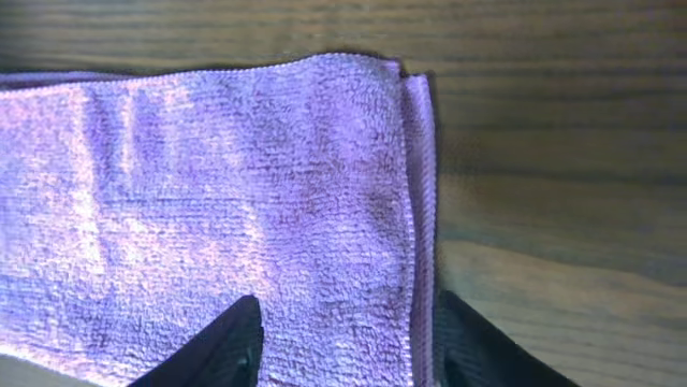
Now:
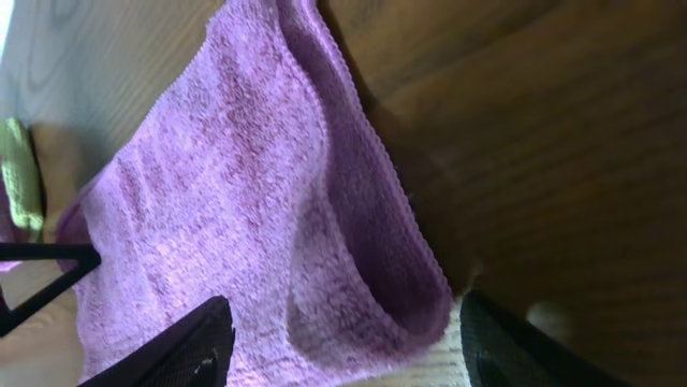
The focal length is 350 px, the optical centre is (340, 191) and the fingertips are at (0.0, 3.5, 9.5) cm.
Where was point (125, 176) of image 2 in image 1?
[98, 118]
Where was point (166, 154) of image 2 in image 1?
[186, 138]
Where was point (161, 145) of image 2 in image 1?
[182, 125]
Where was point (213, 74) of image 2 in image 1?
[303, 122]
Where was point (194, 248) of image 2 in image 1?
[183, 245]
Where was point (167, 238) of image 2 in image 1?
[148, 219]
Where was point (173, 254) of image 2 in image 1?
[148, 235]
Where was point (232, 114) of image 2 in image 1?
[311, 176]
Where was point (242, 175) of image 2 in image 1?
[291, 228]
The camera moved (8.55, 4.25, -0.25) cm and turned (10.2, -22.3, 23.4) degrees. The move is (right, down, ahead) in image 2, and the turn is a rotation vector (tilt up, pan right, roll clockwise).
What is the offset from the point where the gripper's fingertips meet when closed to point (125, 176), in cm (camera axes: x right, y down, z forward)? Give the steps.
Same point in image 1: (98, 118)
Lens distortion: small
Without the rotation = (98, 118) rotated by (-10.2, 22.3, -23.4) degrees = (265, 247)
Shift in x = 265 - 125 = 140 px
Pixels from centre = 265 - 340 = -75 px
Depth = (focal length * move right - pixels from centre * move ahead) / shift = (350 * 8.55 - (-75) * (-0.25)) / 140 = (2992.5 - 18.75) / 140 = 2973.75 / 140 = 21.2 cm
Right of the camera ≈ -13.2 cm
Down from the camera ≈ -0.9 cm
Offset = (right, down, depth) - fingertips = (-13.2, -0.9, 21.2) - (0.0, 3.5, 9.5) = (-13.2, -4.4, 11.7) cm
Between the fingers? no
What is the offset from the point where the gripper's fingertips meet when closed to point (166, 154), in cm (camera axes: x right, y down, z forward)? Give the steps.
Same point in image 1: (186, 138)
Lens distortion: small
Without the rotation = (186, 138) rotated by (-10.2, 22.3, -23.4) degrees = (333, 235)
Shift in x = 333 - 166 = 167 px
Pixels from centre = 333 - 340 = -7 px
Depth = (focal length * move right - pixels from centre * move ahead) / shift = (350 * 8.55 - (-7) * (-0.25)) / 167 = (2992.5 - 1.75) / 167 = 2990.75 / 167 = 17.9 cm
Right of the camera = (x - centre x) * depth / focal length = (166 - 340) * 17.9 / 350 = -8.9 cm
Down from the camera = (y - centre y) * depth / focal length = (154 - 191) * 17.9 / 350 = -1.9 cm
Offset = (right, down, depth) - fingertips = (-8.9, -1.9, 17.9) - (0.0, 3.5, 9.5) = (-8.9, -5.4, 8.4) cm
Between the fingers? no
